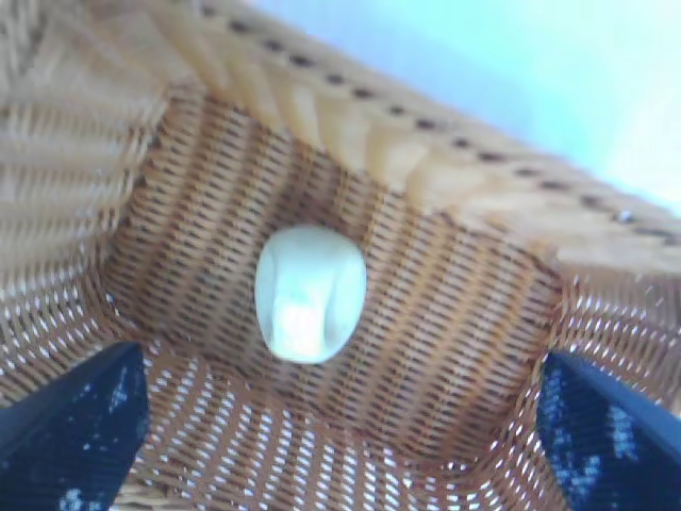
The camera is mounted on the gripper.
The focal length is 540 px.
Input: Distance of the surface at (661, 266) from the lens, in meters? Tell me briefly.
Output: In this image, the depth of the surface at (661, 266) is roughly 0.212m.
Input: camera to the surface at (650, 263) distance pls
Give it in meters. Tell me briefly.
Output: The surface at (650, 263) is at a depth of 0.214m.
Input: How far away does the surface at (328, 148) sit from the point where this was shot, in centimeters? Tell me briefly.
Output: The depth of the surface at (328, 148) is 25.8cm.
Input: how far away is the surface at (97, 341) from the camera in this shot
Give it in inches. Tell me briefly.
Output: The surface at (97, 341) has a depth from the camera of 10.7in.
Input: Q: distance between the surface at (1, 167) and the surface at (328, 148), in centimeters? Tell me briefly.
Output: The distance from the surface at (1, 167) to the surface at (328, 148) is 13.3cm.
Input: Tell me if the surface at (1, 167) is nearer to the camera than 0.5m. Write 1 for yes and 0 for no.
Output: 1
